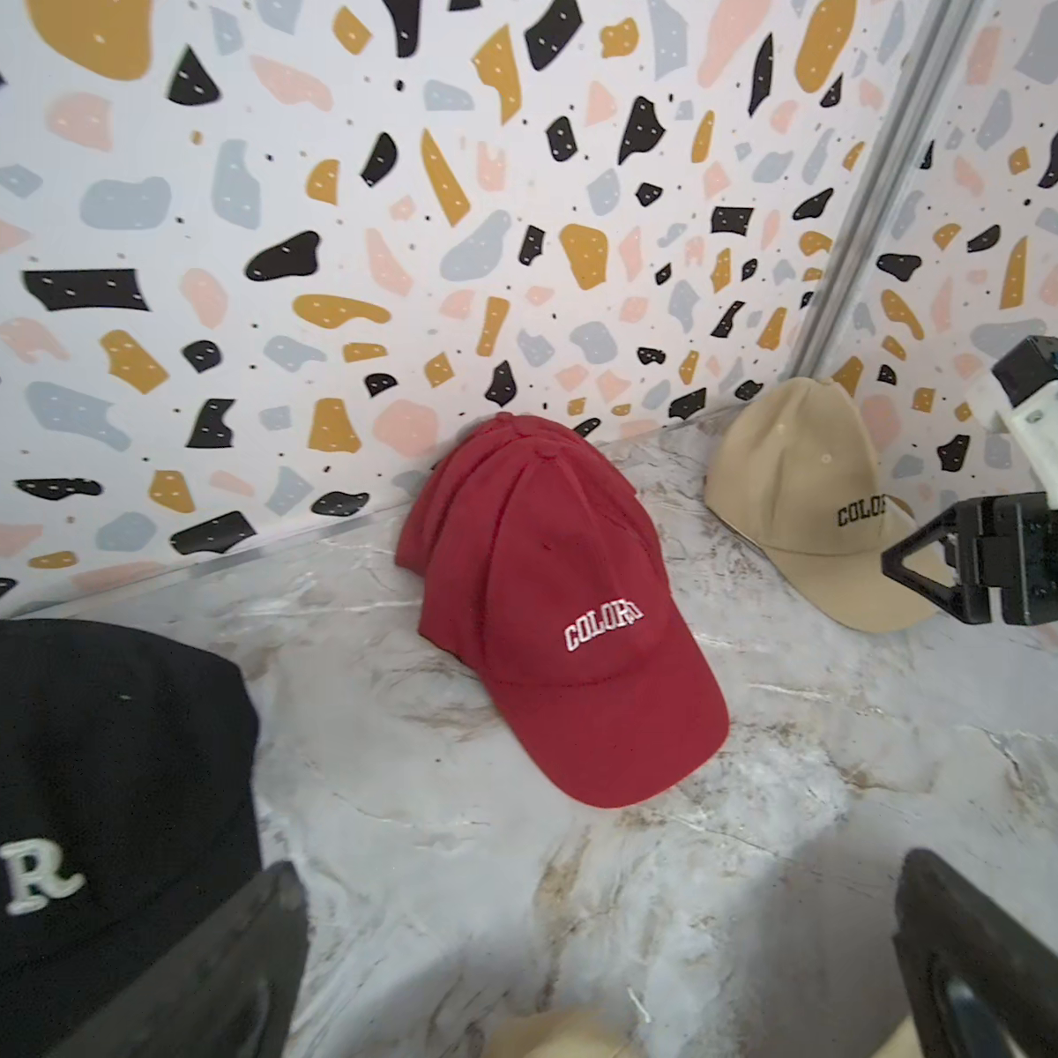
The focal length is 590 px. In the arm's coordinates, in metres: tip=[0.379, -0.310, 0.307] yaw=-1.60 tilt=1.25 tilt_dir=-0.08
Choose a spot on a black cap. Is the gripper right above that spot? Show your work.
Black cap: pixel (22, 780)
Going straight down, the gripper lands: below the image
Gap right in the image ≈ -0.240 m
Gap up in the image ≈ 0.090 m
Image right, in the arm's axes = (cos(yaw), sin(yaw)) = (cos(-1.60), sin(-1.60)) = (-0.029, -1.000)
Image up, in the arm's axes = (-sin(yaw), cos(yaw)) = (1.000, -0.029)
Move = gap right · image right + gap up · image up = -0.240 · (-0.029, -1.000) + 0.090 · (1.000, -0.029) = (0.097, 0.237) m
Goal = tip + move = (0.379, -0.310) + (0.097, 0.237) = (0.476, -0.073) m
Distance to move = √(0.097² + 0.237²) = 0.256 m
Lined up (within 0.02 m)? 0.256 ≥ 0.02, so no
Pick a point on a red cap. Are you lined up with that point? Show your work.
Red cap: pixel (551, 607)
Going straight down, the gripper lands: below the image
Gap right in the image ≈ -0.001 m
Gap up in the image ≈ 0.223 m
Image right, in the arm's axes = (cos(yaw), sin(yaw)) = (cos(-1.60), sin(-1.60)) = (-0.029, -1.000)
Image up, in the arm's axes = (-sin(yaw), cos(yaw)) = (1.000, -0.029)
Move = gap right · image right + gap up · image up = -0.001 · (-0.029, -1.000) + 0.223 · (1.000, -0.029) = (0.223, -0.005) m
Goal = tip + move = (0.379, -0.310) + (0.223, -0.005) = (0.602, -0.315) m
Distance to move = √(0.223² + (-0.005)²) = 0.223 m
Lined up (within 0.02 m)? 0.223 ≥ 0.02, so no
